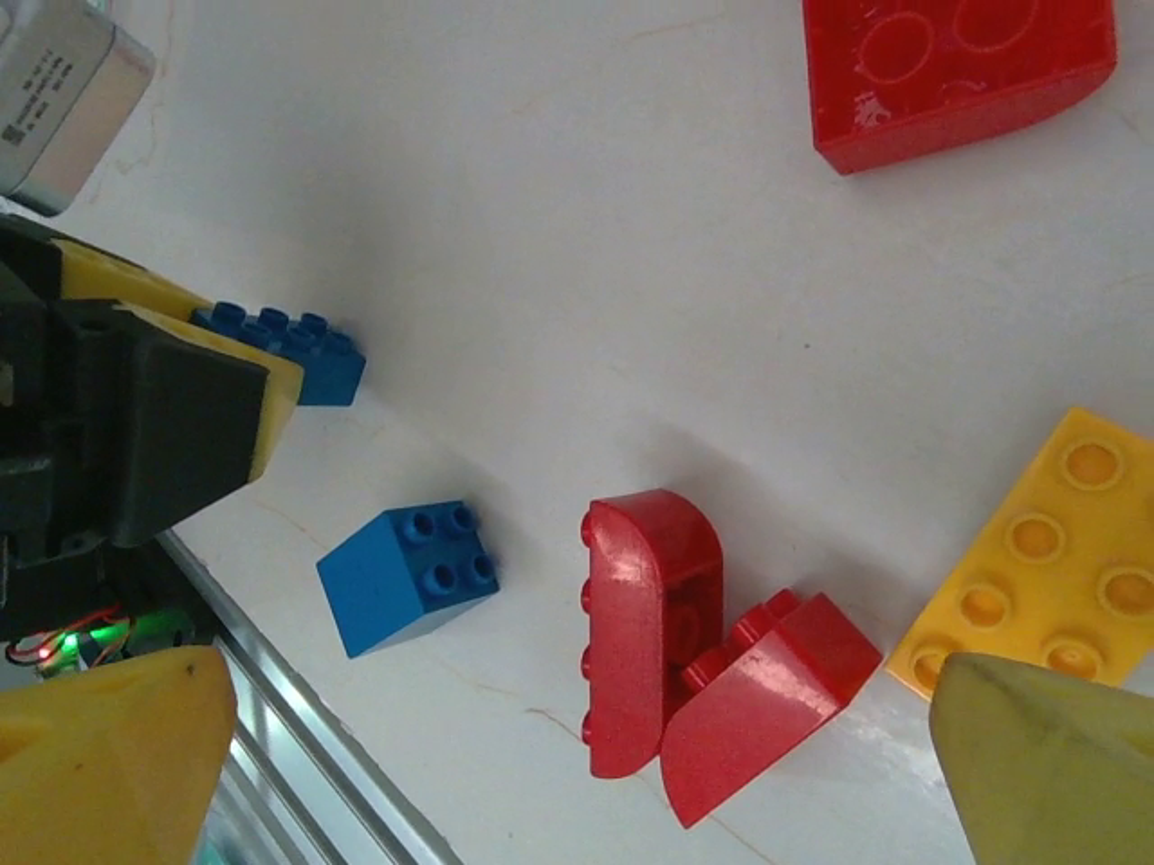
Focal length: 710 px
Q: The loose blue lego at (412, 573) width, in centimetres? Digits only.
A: 3.1
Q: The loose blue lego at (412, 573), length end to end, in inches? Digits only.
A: 2.0
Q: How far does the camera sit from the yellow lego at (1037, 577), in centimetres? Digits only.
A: 12.9
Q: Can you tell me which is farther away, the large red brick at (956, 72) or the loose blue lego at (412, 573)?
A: loose blue lego
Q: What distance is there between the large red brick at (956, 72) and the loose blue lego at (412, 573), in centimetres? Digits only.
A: 16.8
